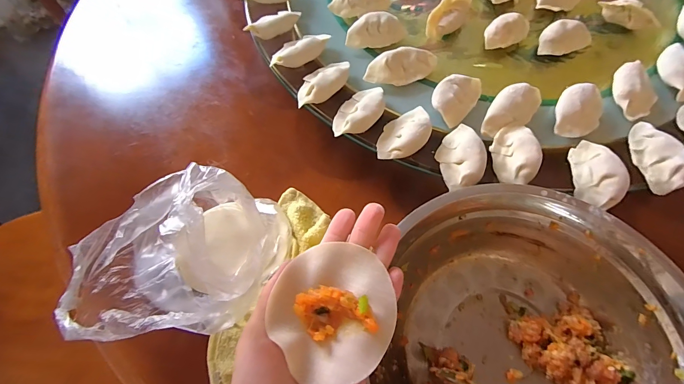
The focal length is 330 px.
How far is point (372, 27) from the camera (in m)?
0.367
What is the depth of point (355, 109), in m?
0.320
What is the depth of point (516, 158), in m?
0.293
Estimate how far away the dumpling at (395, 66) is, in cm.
35.7
